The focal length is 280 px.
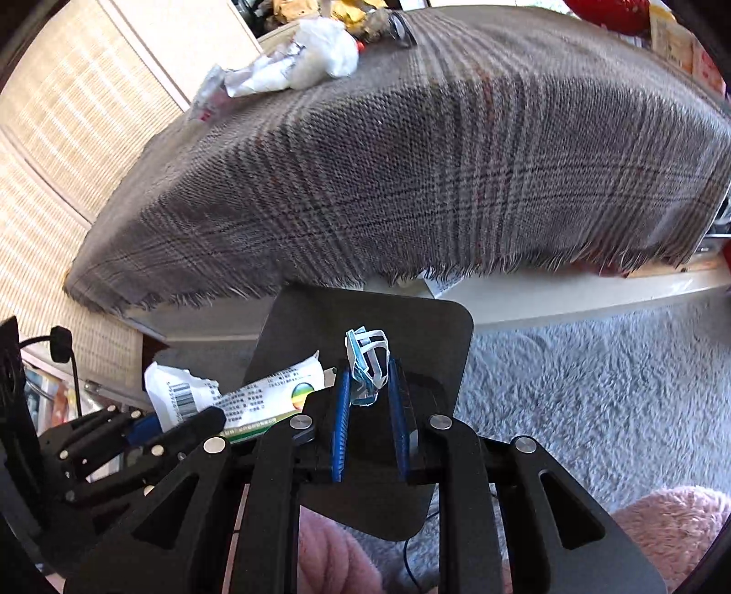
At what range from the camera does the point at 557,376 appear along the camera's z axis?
0.346 meters

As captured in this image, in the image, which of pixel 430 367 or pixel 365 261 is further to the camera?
pixel 365 261

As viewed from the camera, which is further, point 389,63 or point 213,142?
point 213,142

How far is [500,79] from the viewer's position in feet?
0.294

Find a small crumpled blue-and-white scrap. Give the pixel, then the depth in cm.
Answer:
(365, 365), 12.7 cm

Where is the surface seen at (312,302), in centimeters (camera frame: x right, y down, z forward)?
(-4.8, 0.2, 25.7)

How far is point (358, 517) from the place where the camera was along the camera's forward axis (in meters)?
0.162

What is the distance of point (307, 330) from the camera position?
0.246 meters

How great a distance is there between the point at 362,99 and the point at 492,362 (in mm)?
395

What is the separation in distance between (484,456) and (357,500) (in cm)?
14.8

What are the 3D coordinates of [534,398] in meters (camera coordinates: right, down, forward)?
(0.253, 0.146, 0.347)

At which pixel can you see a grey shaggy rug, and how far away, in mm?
(594,389), 312 mm

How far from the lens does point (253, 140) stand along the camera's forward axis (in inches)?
5.16

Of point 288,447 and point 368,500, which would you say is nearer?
point 288,447

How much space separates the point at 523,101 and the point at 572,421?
42.2 centimetres

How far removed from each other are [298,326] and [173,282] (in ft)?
0.556

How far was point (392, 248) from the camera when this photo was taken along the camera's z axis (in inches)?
8.26

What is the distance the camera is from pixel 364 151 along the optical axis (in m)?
0.132

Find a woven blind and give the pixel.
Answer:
[55,136]

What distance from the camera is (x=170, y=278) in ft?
0.870
